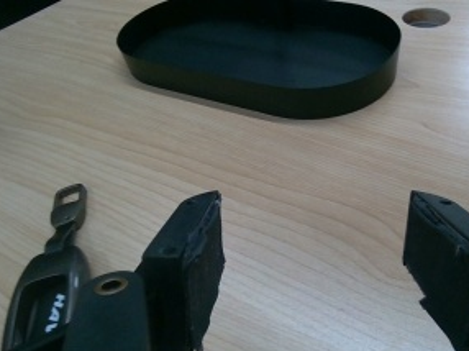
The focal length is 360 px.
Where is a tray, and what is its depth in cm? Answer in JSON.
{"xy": [281, 102], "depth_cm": 28.6}
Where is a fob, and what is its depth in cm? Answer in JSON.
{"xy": [51, 273], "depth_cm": 19.9}
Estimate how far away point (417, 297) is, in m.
0.188
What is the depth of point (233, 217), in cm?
23.5
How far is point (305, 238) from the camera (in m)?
0.219
